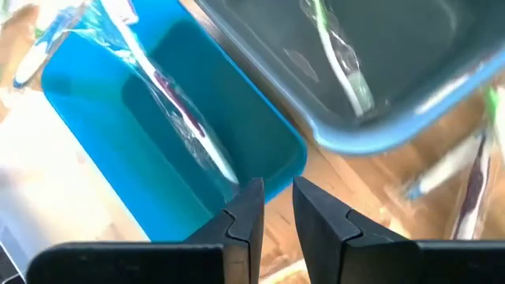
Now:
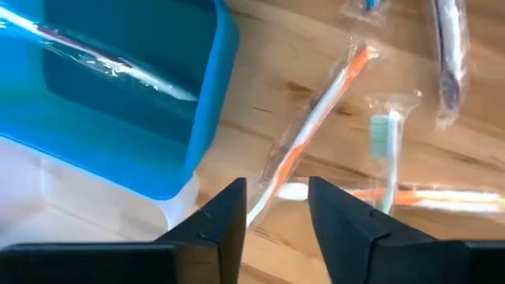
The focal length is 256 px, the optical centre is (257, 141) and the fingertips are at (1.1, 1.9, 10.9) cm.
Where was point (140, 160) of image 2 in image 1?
[169, 214]
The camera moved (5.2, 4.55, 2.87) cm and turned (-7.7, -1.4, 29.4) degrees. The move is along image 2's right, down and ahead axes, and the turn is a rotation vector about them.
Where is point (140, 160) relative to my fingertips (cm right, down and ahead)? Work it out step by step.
Match in image 1: (169, 214)
Lens distortion: small
Corrected for the turn = (169, 214) rotated by (7.7, 1.4, -29.4) degrees = (215, 209)
Disparity in x = 215 − 140 = 75 px
Pixels from centre = 215 − 257 = -42 px
Depth = (focal length × move right − pixels from centre × move ahead) ÷ disparity = (256 × 5.2 − (-42) × 2.87) ÷ 75 = (1331.2 − (-120.54)) ÷ 75 = 1451.74 ÷ 75 = 19.4 cm
Right of the camera = (x − centre x) × depth ÷ focal length = (140 − 257) × 19.4 ÷ 256 = -8.9 cm
Down from the camera = (y − centre y) × depth ÷ focal length = (160 − 141) × 19.4 ÷ 256 = 1.4 cm
Offset = (right, down, depth) − fingertips = (-8.9, 1.4, 19.4) − (1.1, 1.9, 10.9) = (-10.0, -0.5, 8.5) cm
Between the fingers? no
